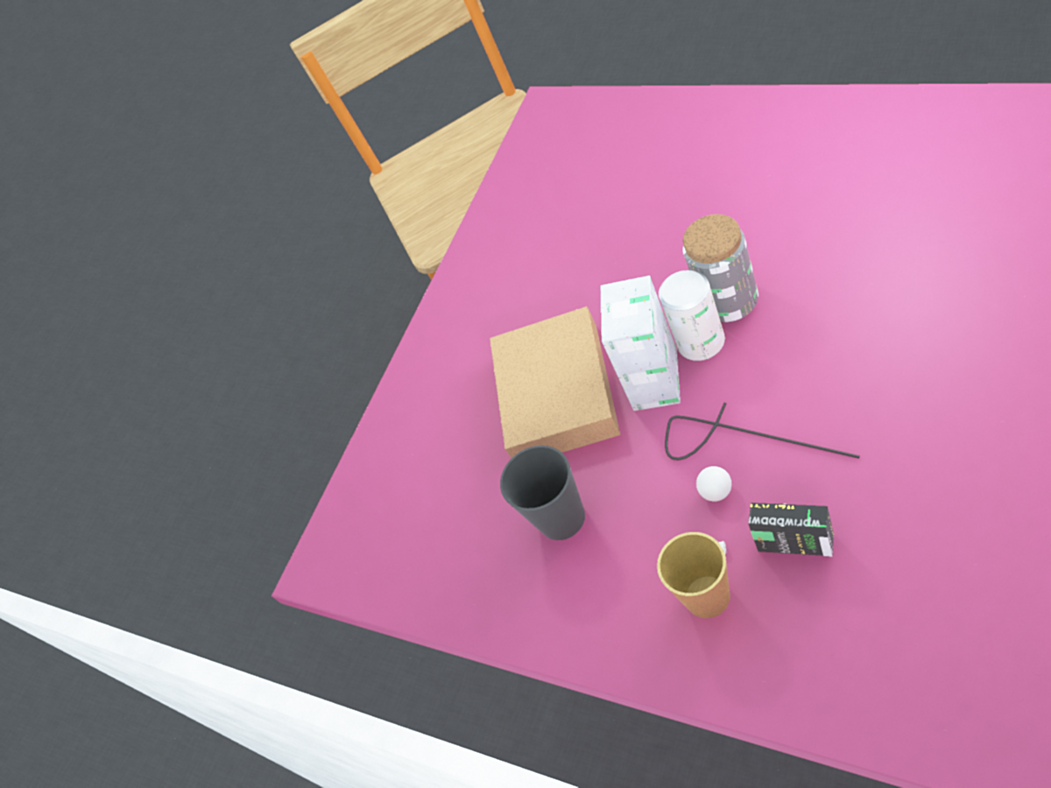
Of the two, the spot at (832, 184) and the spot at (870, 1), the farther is the spot at (870, 1).
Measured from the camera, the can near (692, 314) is 1.33 metres away.
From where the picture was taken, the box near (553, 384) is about 1.42 metres away.
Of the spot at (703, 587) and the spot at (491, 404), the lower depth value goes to the spot at (703, 587).
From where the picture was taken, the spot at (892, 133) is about 1.53 metres away.
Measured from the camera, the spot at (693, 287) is 1.33 metres away.
